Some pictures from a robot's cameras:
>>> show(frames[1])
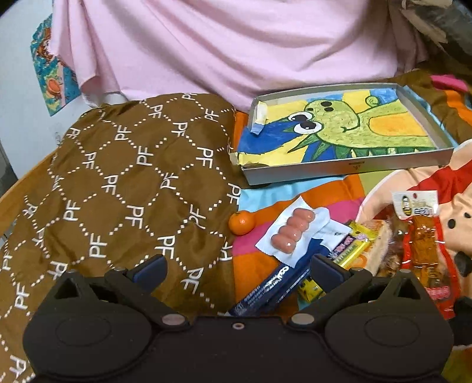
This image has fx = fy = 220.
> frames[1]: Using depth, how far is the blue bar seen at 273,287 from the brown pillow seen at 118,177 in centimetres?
Straight line: 27.4 cm.
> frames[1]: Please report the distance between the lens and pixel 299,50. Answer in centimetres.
Roughly 40.9 cm from the viewpoint.
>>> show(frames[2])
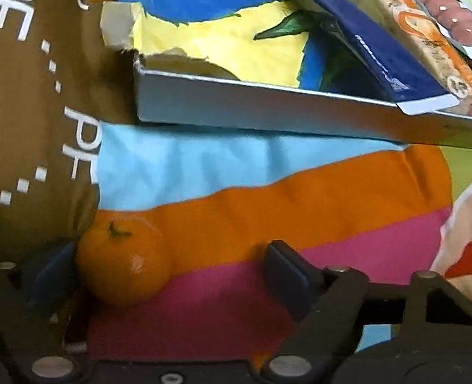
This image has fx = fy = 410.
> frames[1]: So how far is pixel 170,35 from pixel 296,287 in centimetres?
My estimate is 52.9 cm.
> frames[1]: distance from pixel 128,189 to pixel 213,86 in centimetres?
Best guess: 29.8 cm.
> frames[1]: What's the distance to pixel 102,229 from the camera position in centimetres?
Close to 26.8 cm.
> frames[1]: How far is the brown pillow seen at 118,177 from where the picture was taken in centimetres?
It's about 30.6 cm away.
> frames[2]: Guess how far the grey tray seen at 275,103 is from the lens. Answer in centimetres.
It's 17.6 cm away.
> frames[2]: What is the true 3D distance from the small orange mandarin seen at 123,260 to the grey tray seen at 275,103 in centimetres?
It's about 9.4 cm.
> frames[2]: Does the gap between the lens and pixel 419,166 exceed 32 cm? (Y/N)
N.
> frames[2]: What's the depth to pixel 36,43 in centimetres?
About 14.1 cm.
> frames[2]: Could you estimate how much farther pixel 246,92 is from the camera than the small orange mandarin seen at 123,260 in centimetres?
3.2 cm.
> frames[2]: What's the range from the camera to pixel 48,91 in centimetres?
Approximately 14.8 cm.
